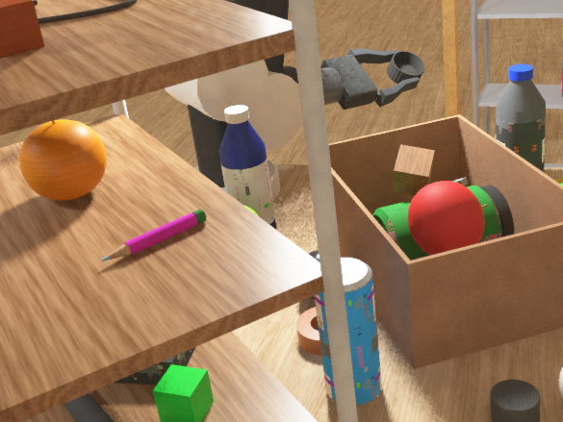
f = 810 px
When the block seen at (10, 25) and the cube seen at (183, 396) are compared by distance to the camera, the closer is the block.
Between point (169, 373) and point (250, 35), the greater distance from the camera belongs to point (169, 373).
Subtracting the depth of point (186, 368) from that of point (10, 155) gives 13.1 cm.
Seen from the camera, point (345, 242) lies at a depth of 94.3 cm.
